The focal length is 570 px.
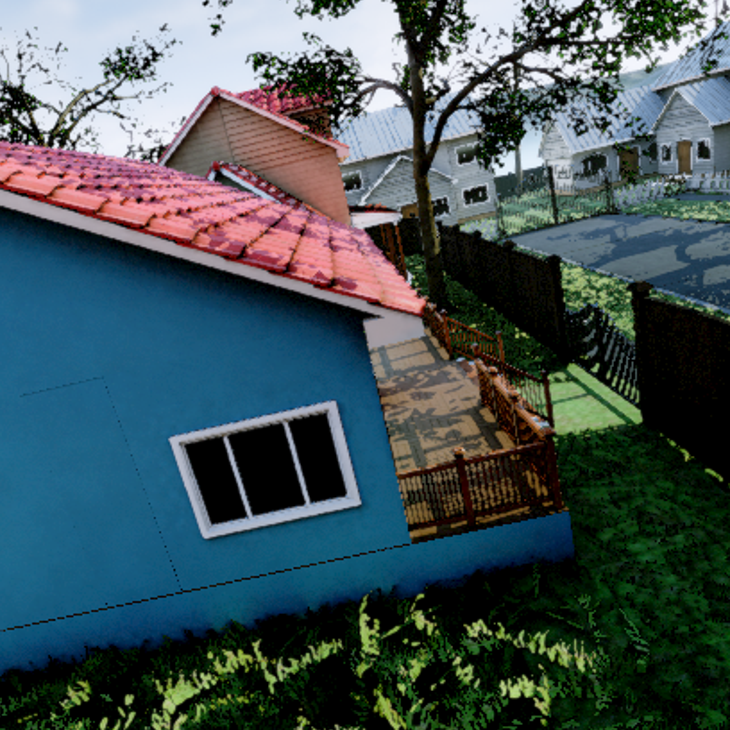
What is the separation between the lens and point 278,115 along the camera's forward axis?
2181 centimetres

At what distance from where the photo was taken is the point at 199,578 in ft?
23.8

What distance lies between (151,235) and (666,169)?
43651 millimetres

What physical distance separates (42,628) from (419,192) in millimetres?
15891

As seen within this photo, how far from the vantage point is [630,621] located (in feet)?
21.1

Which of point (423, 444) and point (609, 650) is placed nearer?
point (609, 650)

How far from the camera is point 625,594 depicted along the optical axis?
271 inches

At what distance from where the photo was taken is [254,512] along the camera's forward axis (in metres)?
7.06

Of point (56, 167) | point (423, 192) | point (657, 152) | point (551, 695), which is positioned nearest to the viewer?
point (551, 695)

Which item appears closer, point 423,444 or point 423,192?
point 423,444

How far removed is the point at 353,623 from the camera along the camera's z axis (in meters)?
7.15

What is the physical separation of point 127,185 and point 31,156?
1368mm

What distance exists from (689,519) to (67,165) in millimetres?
9688

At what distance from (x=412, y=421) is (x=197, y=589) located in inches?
192

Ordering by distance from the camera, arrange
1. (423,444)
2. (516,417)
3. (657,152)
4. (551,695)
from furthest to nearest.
(657,152) → (423,444) → (516,417) → (551,695)

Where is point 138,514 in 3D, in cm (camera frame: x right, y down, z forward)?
(-279, 183, 692)

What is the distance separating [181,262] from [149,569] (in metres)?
3.94

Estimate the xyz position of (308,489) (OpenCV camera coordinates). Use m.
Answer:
(-0.71, 1.51, 7.01)

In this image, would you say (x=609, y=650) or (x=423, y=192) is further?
(x=423, y=192)

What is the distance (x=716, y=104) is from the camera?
35547mm

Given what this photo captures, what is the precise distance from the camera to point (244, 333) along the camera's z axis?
6.33 meters

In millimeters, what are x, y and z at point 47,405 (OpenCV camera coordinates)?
(-3670, 459, 6420)

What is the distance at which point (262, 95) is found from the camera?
22740 millimetres
